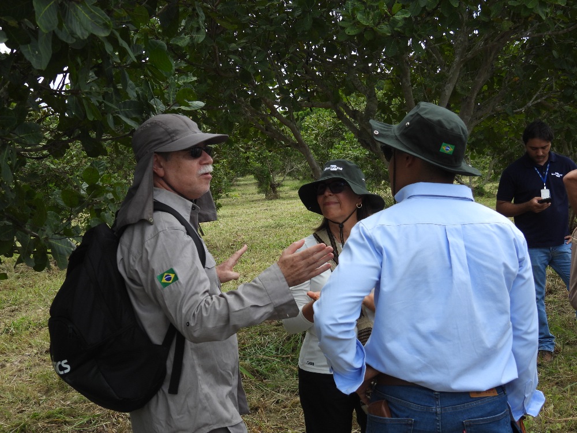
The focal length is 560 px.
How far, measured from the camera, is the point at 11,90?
8.05 feet

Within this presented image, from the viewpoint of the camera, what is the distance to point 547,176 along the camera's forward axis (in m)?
5.05

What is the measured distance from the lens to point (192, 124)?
2.14 metres

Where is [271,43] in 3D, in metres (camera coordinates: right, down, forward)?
(-0.15, -1.49, 4.81)

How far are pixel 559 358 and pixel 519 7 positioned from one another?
3.07 m

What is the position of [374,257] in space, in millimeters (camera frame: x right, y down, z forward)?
(259, 122, 1667)

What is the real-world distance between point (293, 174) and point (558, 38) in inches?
1059

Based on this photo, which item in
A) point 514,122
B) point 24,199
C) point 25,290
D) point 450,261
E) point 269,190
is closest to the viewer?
point 450,261

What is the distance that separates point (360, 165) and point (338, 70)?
1026cm

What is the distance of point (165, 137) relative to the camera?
204 centimetres

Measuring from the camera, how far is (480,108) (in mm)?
5883

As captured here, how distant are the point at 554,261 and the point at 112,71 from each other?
4.30 metres

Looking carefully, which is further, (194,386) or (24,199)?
(24,199)

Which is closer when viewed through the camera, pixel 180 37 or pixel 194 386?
pixel 194 386

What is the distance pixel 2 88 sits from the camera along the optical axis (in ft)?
7.97

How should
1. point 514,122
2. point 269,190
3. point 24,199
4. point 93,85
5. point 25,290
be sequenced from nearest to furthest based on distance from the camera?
point 93,85 < point 24,199 < point 514,122 < point 25,290 < point 269,190

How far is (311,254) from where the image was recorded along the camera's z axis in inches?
75.3

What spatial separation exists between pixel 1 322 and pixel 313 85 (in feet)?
16.3

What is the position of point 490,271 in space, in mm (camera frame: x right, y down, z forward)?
(608, 164, 1671)

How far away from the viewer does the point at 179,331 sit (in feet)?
6.04

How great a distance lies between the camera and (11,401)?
15.9 feet

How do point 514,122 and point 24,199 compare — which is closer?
point 24,199

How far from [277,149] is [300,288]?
14.7 ft
